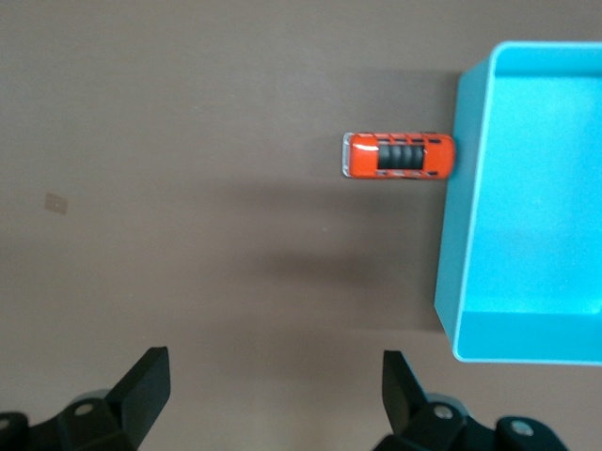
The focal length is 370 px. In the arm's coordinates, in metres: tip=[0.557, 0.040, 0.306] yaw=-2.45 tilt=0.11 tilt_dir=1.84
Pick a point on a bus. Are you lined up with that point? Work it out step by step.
Bus: at (400, 156)
Spot straight below the gripper: (303, 221)
Offset right in the picture ≈ 0.107 m
Offset up in the picture ≈ 0.082 m
Picture right, in the arm's axes = (cos(yaw), sin(yaw)) = (cos(-2.45), sin(-2.45)) = (-0.770, -0.638)
Picture up, in the arm's axes = (-sin(yaw), cos(yaw)) = (0.638, -0.770)
Move = offset right × picture right + offset up × picture up = 0.107 × (-0.770, -0.638) + 0.082 × (0.638, -0.770) = (-0.030, -0.131) m
New position = tip + move = (0.557, 0.040) + (-0.030, -0.131) = (0.527, -0.091) m
Length of the move = √((-0.030)² + (-0.131)²) = 0.134 m
Lined up (within 0.02 m)? 0.134 ≥ 0.02, so no
